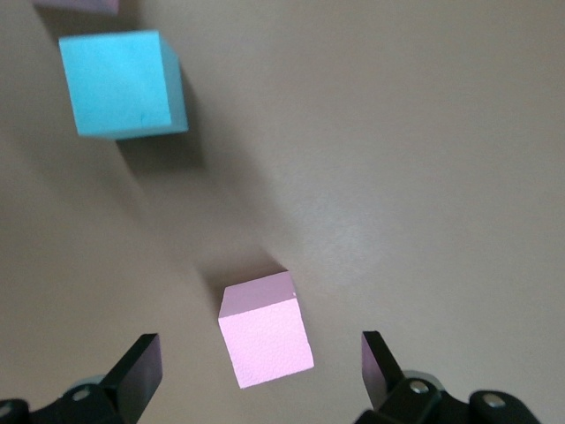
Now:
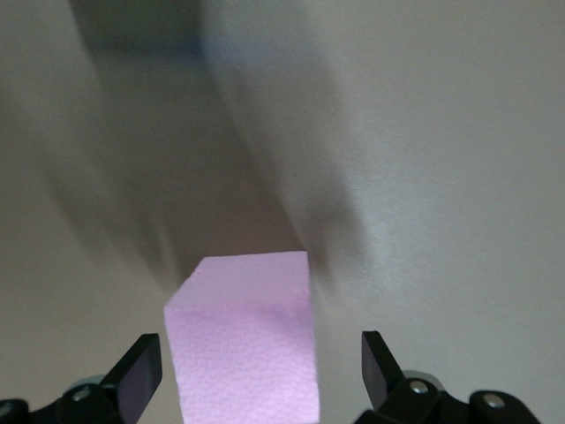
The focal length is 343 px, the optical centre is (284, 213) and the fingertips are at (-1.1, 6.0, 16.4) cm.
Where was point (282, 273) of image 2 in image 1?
[278, 287]
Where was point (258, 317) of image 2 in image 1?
[270, 314]
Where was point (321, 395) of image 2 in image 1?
[312, 350]
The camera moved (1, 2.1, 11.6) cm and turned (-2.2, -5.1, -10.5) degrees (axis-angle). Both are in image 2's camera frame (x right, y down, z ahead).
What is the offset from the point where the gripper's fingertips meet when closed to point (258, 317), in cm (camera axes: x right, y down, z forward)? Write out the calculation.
Same point in image 1: (270, 314)
Lens distortion: small
Corrected for the turn = (270, 314) rotated by (2.2, 5.1, 10.5) degrees = (284, 298)
Parallax in x = 284 - 258 = 26 px
Pixels from centre = 284 - 284 = 0 px
Depth = (focal length * move right - pixels from centre * move ahead) / parallax = (343 * 1 - 0 * 11.6) / 26 = (343 - 0) / 26 = 343 / 26 = 13.2 cm
Right of the camera = (x - centre x) * depth / focal length = (258 - 284) * 13.2 / 343 = -1.0 cm
Down from the camera = (y - centre y) * depth / focal length = (317 - 213) * 13.2 / 343 = 4.0 cm
Offset = (right, down, depth) - fingertips = (-1.0, 4.0, 13.2) - (-1.1, 6.0, 16.4) = (0.1, -2.0, -3.2) cm
Would the fingertips close on that exact spot? no
